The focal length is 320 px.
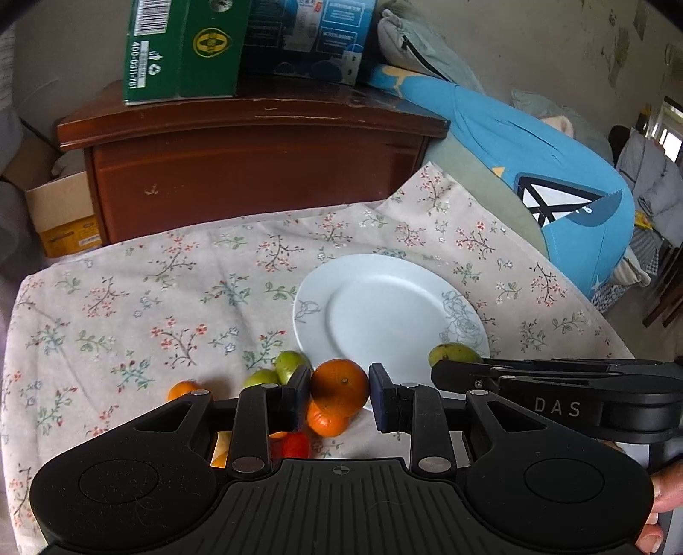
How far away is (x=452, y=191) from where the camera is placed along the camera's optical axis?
0.425 meters

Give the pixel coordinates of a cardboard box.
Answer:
(60, 214)

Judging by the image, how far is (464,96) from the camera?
1.227 ft

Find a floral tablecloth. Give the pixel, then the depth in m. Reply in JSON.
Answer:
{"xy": [171, 299], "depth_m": 0.283}

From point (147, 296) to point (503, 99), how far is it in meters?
1.158

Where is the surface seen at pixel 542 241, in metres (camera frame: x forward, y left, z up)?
(0.326, -0.241, 0.064)

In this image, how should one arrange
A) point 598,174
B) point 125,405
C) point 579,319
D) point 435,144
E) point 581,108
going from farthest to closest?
1. point 581,108
2. point 435,144
3. point 579,319
4. point 598,174
5. point 125,405

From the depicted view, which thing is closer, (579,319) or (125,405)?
(125,405)

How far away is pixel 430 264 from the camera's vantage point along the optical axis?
403mm

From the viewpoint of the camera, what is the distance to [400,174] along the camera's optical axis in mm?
454

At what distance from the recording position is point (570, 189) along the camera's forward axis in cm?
28.1

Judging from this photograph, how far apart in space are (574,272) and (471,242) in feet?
0.489

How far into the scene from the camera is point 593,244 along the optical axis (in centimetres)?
27.2

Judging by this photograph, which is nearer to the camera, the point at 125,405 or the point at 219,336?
the point at 125,405

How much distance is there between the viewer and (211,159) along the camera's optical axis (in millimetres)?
302

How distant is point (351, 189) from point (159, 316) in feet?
0.988

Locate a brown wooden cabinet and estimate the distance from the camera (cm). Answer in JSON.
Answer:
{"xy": [256, 171], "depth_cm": 34.2}

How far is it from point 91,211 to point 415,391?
0.494 meters

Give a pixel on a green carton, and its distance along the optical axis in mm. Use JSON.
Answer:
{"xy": [184, 47], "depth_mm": 194}

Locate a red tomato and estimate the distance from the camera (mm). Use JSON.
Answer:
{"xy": [297, 444], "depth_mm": 202}

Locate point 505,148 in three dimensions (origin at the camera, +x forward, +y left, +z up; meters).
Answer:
(0.340, -0.209, 0.188)

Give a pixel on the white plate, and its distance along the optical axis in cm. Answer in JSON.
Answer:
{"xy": [384, 312], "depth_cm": 32.9}

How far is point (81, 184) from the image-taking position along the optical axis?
1.049 ft
